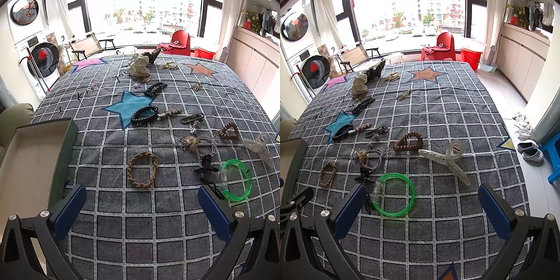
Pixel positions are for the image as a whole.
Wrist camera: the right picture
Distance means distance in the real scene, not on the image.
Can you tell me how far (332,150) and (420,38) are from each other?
2.184 m

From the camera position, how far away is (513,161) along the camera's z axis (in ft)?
0.724

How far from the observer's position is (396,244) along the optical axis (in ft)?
0.516

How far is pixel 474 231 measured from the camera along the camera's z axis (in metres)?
0.160

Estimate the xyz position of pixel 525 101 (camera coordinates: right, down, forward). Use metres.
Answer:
(1.290, -0.490, 1.193)

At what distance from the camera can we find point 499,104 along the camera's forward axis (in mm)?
1174

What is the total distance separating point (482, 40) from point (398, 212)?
7.219 feet

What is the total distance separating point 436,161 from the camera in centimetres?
22.8

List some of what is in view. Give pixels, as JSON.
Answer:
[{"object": "brown coil tie", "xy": [408, 142]}, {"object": "green bangle", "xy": [394, 197]}]

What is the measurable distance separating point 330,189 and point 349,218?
209 mm

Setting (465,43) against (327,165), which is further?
(465,43)

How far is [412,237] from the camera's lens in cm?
16.4

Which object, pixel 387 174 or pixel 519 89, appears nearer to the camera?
pixel 387 174

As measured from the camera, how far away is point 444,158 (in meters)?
0.215

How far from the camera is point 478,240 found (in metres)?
0.149

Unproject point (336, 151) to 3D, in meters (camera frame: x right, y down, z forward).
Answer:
(-0.201, 0.025, 0.273)

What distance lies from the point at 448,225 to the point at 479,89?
0.398 metres

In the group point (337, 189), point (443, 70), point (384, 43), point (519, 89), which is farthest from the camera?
point (384, 43)
